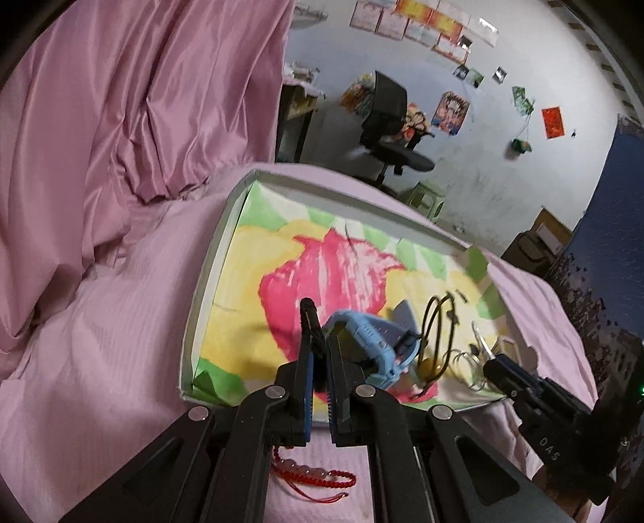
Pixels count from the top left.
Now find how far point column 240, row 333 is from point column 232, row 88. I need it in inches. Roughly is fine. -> ~32 inches.
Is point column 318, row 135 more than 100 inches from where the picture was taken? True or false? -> False.
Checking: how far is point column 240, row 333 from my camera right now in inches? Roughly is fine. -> ~6 inches.
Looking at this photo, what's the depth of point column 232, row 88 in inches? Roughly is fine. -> ~23 inches.
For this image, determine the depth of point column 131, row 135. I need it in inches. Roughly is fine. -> ~16 inches.
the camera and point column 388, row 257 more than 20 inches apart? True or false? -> False.
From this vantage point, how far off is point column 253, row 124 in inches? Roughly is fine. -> ~27 inches.
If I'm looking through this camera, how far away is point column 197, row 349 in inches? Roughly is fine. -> ~5 inches.
